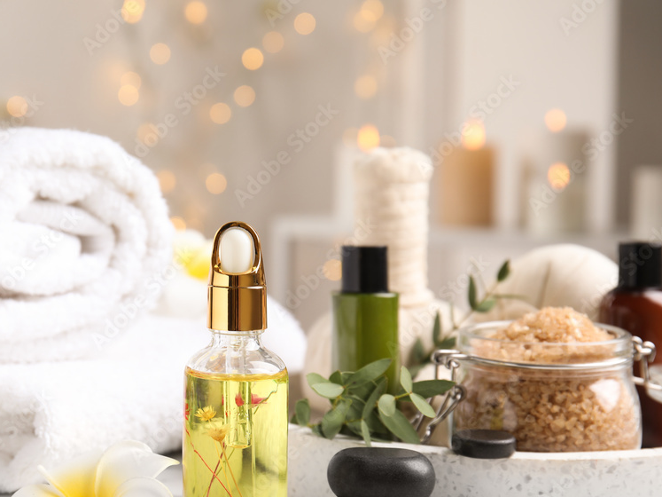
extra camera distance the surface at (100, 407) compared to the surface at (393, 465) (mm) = 116
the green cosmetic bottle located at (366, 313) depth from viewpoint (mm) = 774
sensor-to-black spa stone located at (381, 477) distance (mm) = 669
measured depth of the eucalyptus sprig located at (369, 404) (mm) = 734
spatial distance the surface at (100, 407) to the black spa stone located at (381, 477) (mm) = 202
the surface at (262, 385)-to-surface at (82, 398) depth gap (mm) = 108
